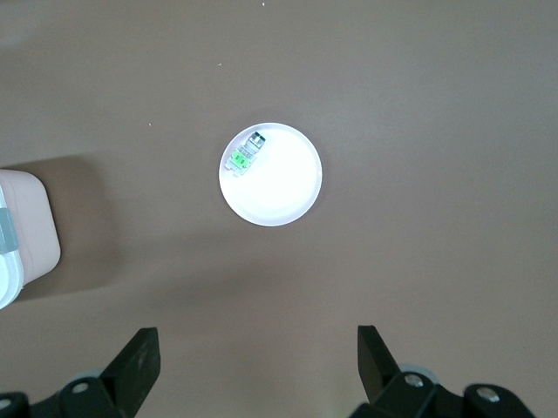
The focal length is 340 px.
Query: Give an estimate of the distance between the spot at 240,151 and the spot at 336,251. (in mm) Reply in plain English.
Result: Straight line: 255 mm.
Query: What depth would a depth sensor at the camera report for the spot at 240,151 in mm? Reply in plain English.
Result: It's 589 mm away.
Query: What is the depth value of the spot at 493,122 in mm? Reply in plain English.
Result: The spot at 493,122 sits about 603 mm away.
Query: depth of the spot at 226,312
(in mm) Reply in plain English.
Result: 652 mm, roughly.
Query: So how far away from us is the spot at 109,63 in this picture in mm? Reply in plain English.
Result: It's roughly 602 mm from the lens.
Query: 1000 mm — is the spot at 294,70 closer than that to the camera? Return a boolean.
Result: true
